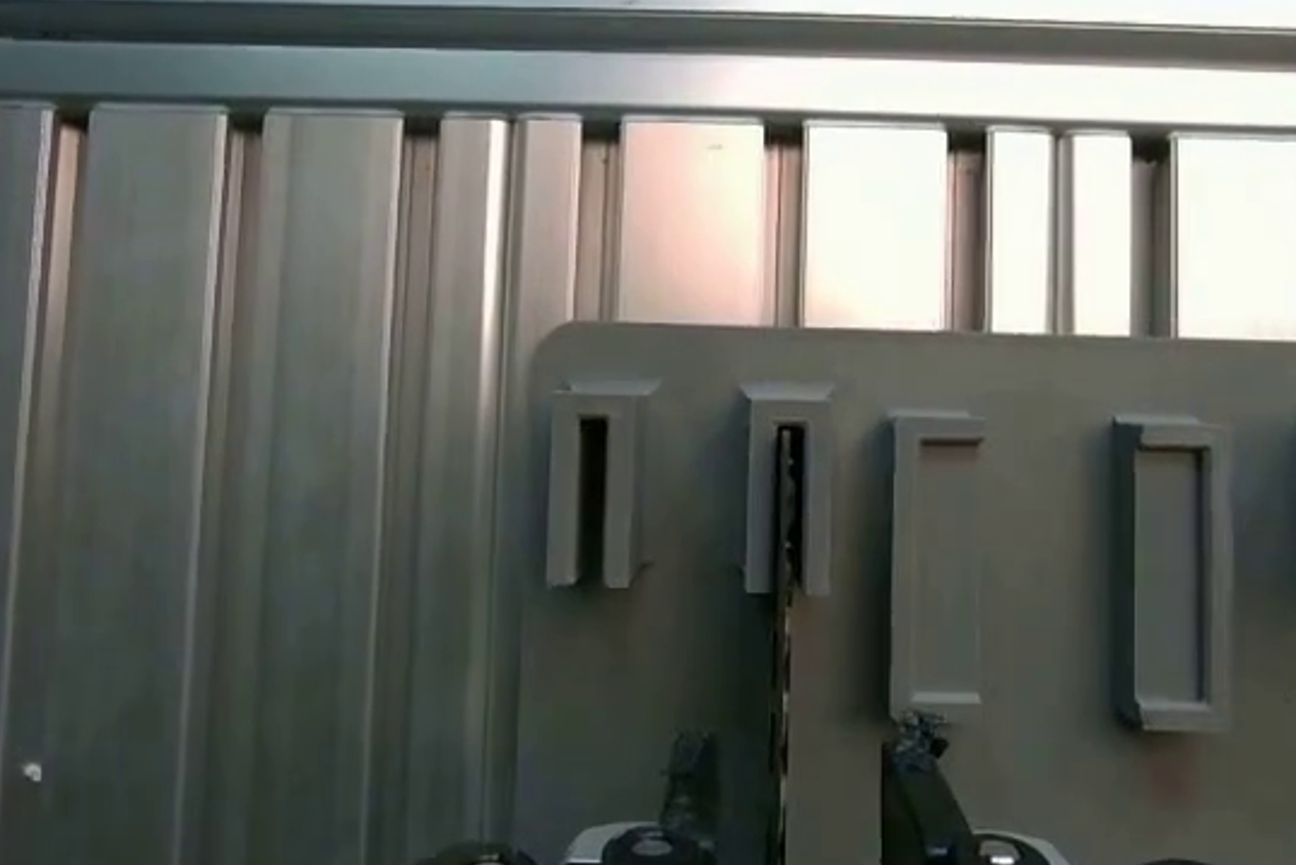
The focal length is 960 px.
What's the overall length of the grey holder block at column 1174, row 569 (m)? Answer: 0.060 m
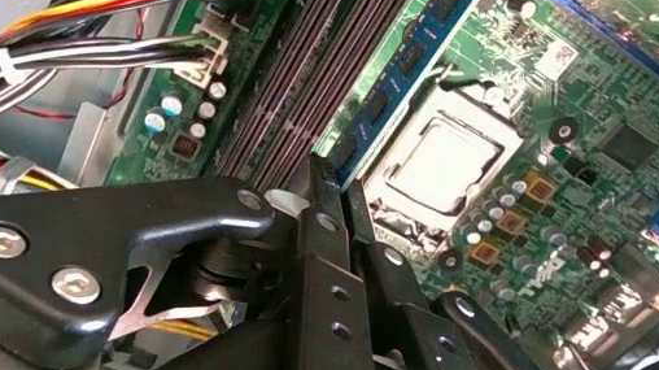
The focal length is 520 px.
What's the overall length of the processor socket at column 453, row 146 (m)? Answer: 0.065 m
